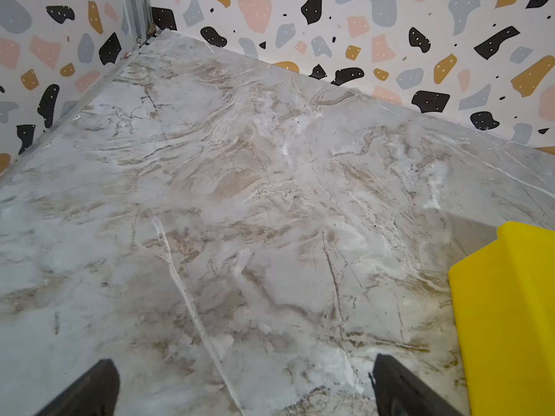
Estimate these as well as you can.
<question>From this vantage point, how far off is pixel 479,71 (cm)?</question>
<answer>46.3cm</answer>
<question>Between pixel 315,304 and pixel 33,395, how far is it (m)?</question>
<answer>0.225m</answer>
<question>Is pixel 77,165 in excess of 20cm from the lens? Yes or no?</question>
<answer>Yes</answer>
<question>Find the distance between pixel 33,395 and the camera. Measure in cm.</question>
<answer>15.2cm</answer>
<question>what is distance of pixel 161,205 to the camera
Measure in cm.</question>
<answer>26.1cm</answer>
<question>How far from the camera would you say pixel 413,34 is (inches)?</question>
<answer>17.4in</answer>
